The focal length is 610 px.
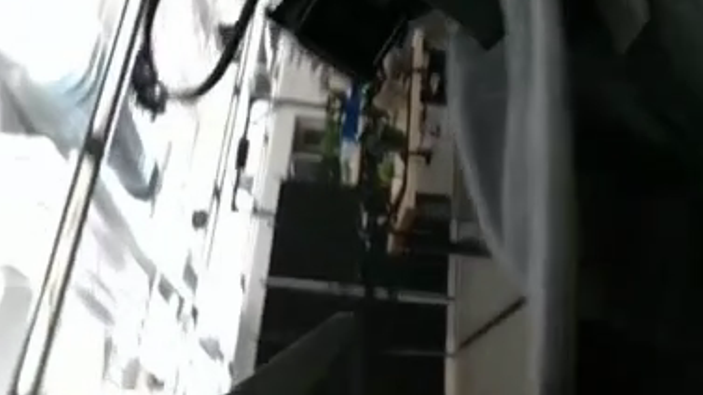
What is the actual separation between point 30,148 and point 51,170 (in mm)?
159

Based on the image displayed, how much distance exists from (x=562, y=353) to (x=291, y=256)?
3.96 meters

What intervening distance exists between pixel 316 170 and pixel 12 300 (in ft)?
6.14

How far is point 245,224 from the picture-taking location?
4.36m

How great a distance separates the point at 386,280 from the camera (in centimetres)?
384.6

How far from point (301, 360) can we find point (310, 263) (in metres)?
3.91

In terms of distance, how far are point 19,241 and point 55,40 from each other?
4.036 ft

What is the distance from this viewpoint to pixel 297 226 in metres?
4.05

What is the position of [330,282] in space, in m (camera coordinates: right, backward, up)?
(-0.124, -3.910, -0.550)

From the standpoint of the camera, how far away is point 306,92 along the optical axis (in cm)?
428.8

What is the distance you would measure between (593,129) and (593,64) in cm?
1.7

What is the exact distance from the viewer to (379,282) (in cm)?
385.5

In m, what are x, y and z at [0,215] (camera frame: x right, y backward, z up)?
(-1.791, -3.318, -0.100)

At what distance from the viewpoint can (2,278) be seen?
3.25 metres

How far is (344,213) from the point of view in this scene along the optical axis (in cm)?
402.0

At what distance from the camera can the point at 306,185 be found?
4123mm

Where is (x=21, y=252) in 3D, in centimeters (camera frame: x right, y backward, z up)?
(-172.7, -337.3, -29.8)

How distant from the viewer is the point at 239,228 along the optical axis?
4352 millimetres
